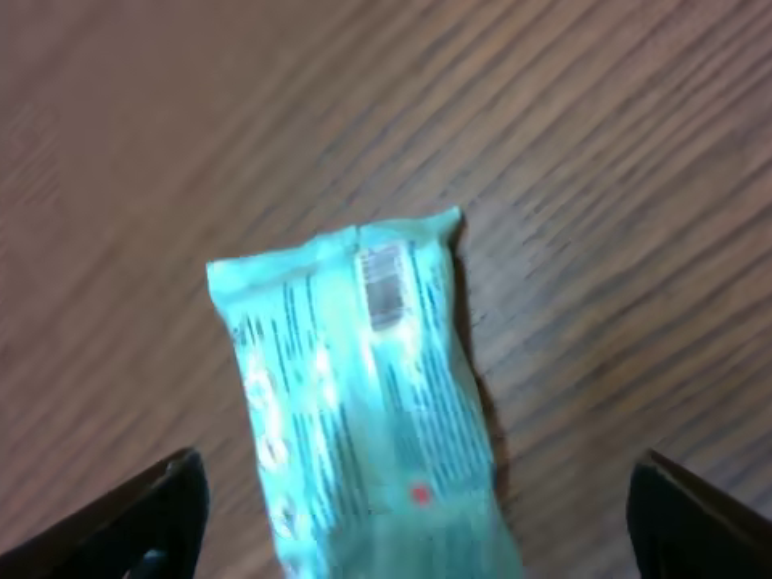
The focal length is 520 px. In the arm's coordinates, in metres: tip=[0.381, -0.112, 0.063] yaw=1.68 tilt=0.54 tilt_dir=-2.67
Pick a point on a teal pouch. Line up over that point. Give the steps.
Teal pouch: pixel (364, 409)
Going straight down, the gripper lands at: (455, 423)
Offset right in the picture ≈ -0.026 m
Offset up in the picture ≈ 0.004 m
Picture right, in the arm's axes = (cos(yaw), sin(yaw)) = (cos(1.68), sin(1.68)) = (-0.109, 0.994)
Picture up, in the arm's axes = (-sin(yaw), cos(yaw)) = (-0.994, -0.109)
Move = offset right × picture right + offset up × picture up = -0.026 × (-0.109, 0.994) + 0.004 × (-0.994, -0.109) = (-0.001, -0.026) m
New position = tip + move = (0.381, -0.112) + (-0.001, -0.026) = (0.380, -0.138) m
Length of the move = √((-0.001)² + (-0.026)²) = 0.026 m
Lined up before moving (within 0.02 m)? 0.026 ≥ 0.02, so no
